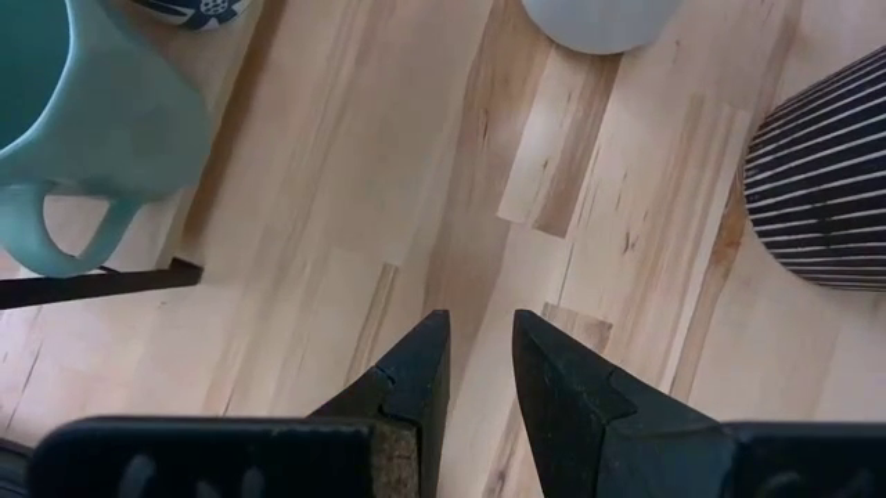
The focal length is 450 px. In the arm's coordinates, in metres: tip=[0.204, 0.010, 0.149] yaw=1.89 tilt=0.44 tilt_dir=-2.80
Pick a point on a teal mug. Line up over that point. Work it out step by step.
Teal mug: at (105, 132)
Spot straight below the gripper: (467, 310)
Error right in the image: about -0.132 m
Error up in the image: about 0.067 m
Image right, in the arm's axes = (cos(yaw), sin(yaw)) = (cos(1.89), sin(1.89)) = (-0.314, 0.949)
Image up, in the arm's axes = (-sin(yaw), cos(yaw)) = (-0.949, -0.314)
Move = error right * image right + error up * image up = -0.132 * (-0.314, 0.949) + 0.067 * (-0.949, -0.314) = (-0.022, -0.146) m
New position = tip + move = (0.204, 0.010) + (-0.022, -0.146) = (0.182, -0.136) m
Length of the move = sqrt((-0.022)^2 + (-0.146)^2) = 0.148 m
Lined up already (within 0.02 m)? 0.148 >= 0.02, so no
